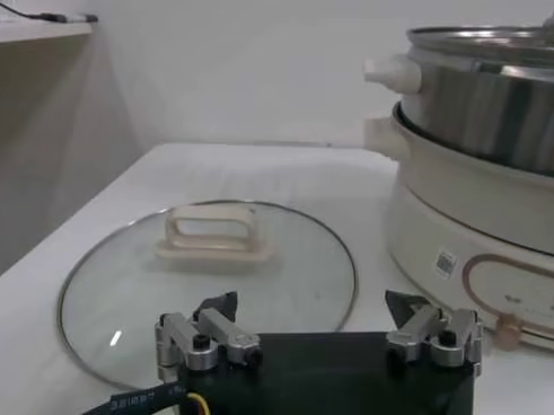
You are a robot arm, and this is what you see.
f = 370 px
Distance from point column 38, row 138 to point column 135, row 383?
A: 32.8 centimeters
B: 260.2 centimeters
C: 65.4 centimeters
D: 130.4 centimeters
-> C
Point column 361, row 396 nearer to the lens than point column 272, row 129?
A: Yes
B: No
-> A
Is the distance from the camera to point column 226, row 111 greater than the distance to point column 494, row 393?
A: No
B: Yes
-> B
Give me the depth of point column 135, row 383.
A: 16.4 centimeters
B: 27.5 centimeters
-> B
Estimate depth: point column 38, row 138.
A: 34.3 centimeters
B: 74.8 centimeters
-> B
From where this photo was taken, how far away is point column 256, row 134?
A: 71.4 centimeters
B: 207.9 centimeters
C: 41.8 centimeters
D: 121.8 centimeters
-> A
